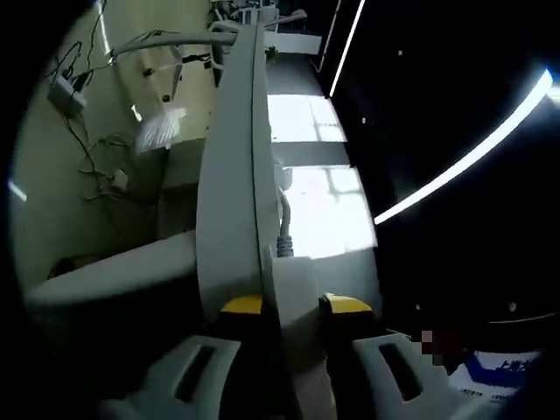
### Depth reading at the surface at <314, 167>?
The surface at <314, 167> lies at roughly 3.20 meters from the camera.

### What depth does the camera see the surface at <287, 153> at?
In this image, the depth of the surface at <287, 153> is roughly 3.20 meters.

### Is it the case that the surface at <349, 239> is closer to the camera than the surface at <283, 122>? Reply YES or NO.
YES

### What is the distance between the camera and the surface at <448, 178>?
The picture puts the surface at <448, 178> at a depth of 1.29 meters.

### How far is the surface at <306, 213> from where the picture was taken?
The distance between the lens and the surface at <306, 213> is 2.87 meters.

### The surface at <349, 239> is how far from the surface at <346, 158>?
A straight line from the surface at <346, 158> to the surface at <349, 239> would be 1.56 meters long.

